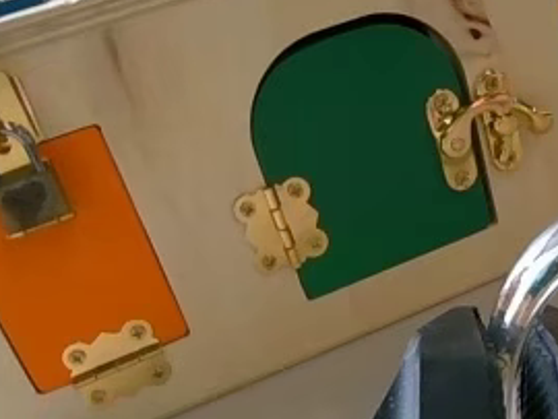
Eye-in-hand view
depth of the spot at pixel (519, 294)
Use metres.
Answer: Somewhere near 0.087 metres.
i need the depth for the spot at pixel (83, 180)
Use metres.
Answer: The spot at pixel (83, 180) sits about 0.235 metres away.
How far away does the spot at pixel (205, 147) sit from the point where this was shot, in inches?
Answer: It's 9.3 inches away.
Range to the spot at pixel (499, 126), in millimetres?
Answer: The spot at pixel (499, 126) sits about 254 millimetres away.
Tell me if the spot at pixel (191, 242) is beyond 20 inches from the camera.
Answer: no
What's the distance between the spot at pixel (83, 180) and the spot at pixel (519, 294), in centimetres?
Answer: About 16.8 centimetres, straight-line.
